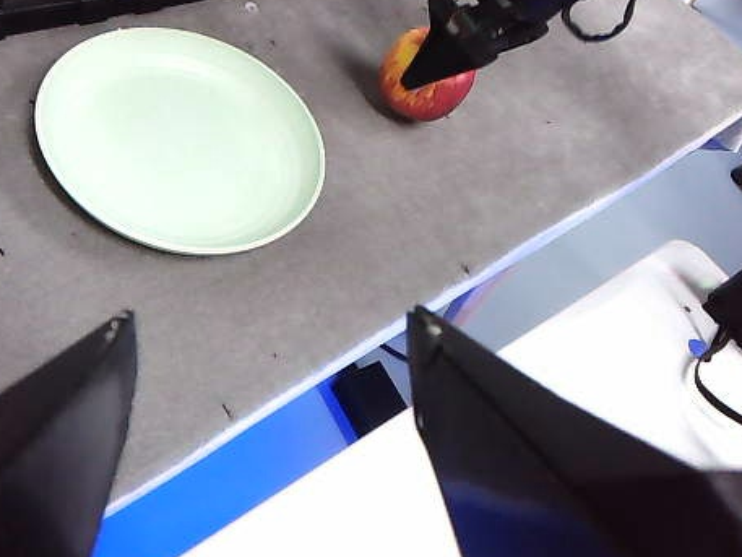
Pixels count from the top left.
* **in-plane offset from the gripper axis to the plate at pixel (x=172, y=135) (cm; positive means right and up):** (-7.1, -7.7)
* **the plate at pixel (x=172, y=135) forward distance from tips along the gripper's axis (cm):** 38.1
